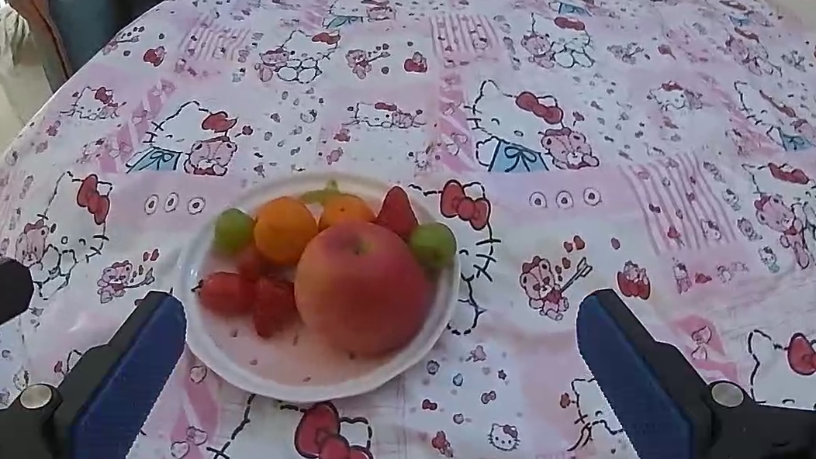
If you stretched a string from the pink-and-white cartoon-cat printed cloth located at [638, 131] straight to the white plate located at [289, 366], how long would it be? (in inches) It comes to 14.6 inches.
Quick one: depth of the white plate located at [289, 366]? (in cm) Depth: 28.3 centimeters.
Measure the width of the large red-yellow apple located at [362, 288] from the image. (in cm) The large red-yellow apple located at [362, 288]: about 8.6 centimeters.
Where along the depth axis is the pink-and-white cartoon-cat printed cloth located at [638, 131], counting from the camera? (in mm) 413 millimeters.
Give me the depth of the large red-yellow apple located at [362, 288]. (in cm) I'd say 26.3 centimeters.
